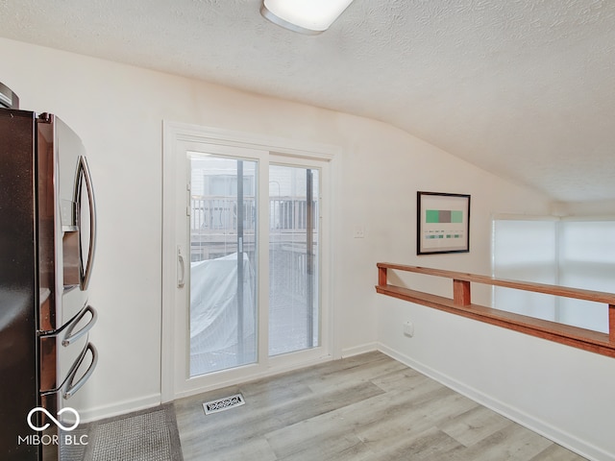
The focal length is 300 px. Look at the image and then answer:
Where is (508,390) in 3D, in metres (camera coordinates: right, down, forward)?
(1.28, 1.02, 1.91)

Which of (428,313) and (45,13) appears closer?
(45,13)

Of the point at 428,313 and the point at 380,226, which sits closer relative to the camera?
the point at 428,313

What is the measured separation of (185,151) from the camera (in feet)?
7.04

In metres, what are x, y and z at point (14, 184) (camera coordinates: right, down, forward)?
(-1.03, -0.16, 1.06)

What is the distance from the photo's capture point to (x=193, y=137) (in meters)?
2.14

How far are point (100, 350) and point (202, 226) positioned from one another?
1.00 meters

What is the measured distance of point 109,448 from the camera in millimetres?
1617

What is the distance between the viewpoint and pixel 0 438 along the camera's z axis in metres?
1.03

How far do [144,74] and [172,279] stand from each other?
1.39 meters

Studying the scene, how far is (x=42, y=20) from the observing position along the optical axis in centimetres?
152

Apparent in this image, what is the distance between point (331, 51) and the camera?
1.78 meters

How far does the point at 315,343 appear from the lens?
8.90 ft

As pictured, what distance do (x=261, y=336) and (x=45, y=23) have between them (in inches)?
91.0

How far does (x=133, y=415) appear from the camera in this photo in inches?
75.0

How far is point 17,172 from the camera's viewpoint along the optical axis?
3.47 feet

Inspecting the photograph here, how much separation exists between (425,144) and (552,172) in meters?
1.37

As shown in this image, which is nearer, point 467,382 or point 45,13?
point 45,13

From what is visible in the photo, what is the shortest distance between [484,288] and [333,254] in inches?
86.5

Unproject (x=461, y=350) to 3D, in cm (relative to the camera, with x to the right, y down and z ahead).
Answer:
(112, 87, 219)

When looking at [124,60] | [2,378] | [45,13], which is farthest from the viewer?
[124,60]

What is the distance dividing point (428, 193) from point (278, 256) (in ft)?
5.76

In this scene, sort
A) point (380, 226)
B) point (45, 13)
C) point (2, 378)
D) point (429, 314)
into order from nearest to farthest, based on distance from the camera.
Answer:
point (2, 378)
point (45, 13)
point (429, 314)
point (380, 226)
